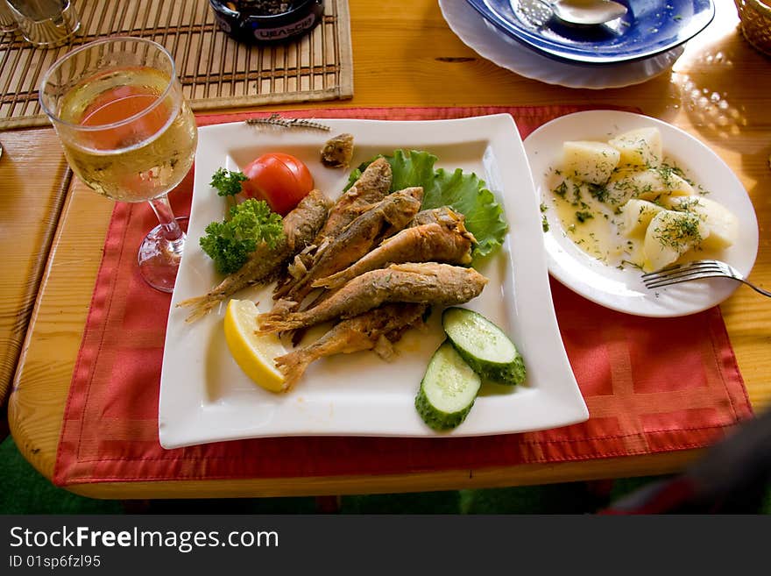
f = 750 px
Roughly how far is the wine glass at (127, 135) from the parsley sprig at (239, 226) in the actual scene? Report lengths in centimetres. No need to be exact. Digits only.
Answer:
9
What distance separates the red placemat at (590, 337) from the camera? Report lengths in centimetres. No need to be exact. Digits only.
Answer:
50
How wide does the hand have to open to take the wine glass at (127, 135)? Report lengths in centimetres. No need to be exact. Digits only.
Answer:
8
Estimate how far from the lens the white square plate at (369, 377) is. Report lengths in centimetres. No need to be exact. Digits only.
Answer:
46
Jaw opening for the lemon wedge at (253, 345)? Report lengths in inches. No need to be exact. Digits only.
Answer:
1
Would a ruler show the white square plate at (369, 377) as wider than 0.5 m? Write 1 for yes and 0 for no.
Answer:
0
